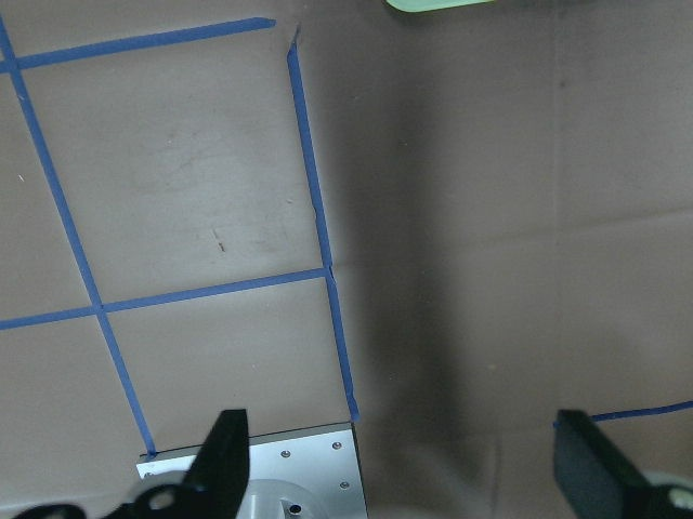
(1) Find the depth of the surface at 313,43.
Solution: approximately 43.9 centimeters
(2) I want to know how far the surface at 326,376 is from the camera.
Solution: approximately 56.1 centimeters
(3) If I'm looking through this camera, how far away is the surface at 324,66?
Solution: approximately 44.7 centimeters
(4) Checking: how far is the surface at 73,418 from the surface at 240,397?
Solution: approximately 18.8 centimeters
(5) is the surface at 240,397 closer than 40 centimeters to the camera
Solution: no
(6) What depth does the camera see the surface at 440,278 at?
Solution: approximately 52.9 centimeters
